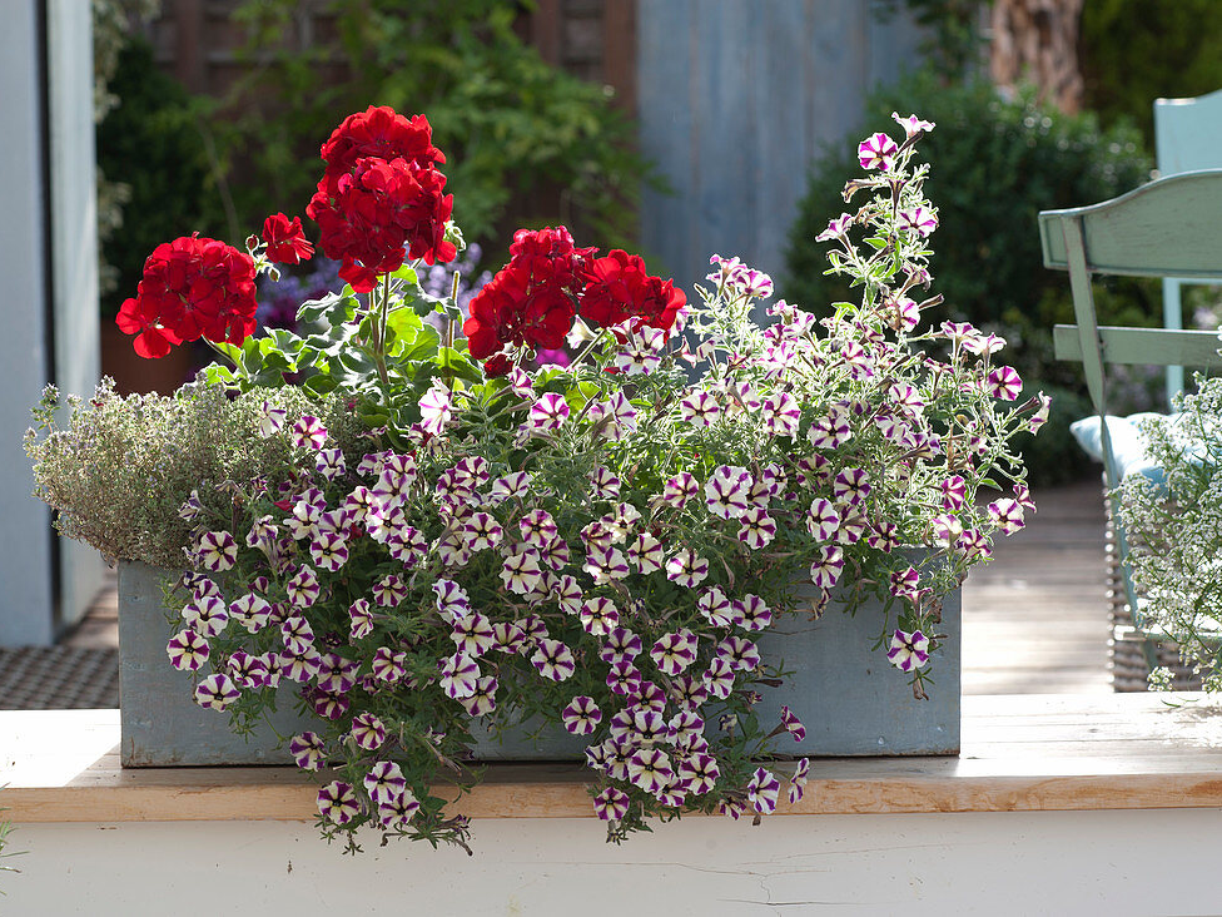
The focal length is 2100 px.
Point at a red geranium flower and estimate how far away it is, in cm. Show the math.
Position in the image: (382, 218)
Edge pixels: (318, 229), (451, 206)
Apparent span = √((451 - 318)² + (229 - 206)²) = 135 px
Real span ≈ 9.5 cm
Distance from the camera = focal length · real span / apparent span = 2100 · 9.5 / 135 = 147.8 cm
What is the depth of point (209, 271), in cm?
152.0
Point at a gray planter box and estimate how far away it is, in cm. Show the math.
Position in the image: (820, 694)
Edge pixels: (124, 694), (958, 694)
Apparent span = 958 - 124 = 834 px
Real span ≈ 62.9 cm
Distance from the camera = focal length · real span / apparent span = 2100 · 62.9 / 834 = 158.4 cm
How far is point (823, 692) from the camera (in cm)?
158.5
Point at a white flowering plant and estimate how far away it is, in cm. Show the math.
Position in the image: (582, 502)
Edge pixels: (169, 599), (1043, 398)
Apparent span = √((1043 - 169)² + (599 - 398)²) = 897 px
Real span ≈ 64.7 cm
Distance from the camera = focal length · real span / apparent span = 2100 · 64.7 / 897 = 151.5 cm
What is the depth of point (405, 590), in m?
1.483
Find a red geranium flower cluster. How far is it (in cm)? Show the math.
Position in the image: (564, 292)
Edge pixels: (473, 312), (671, 282)
Apparent span = √((671 - 473)² + (312 - 282)²) = 200 px
Real span ≈ 14.4 cm
Distance from the camera = focal length · real span / apparent span = 2100 · 14.4 / 200 = 151.2 cm
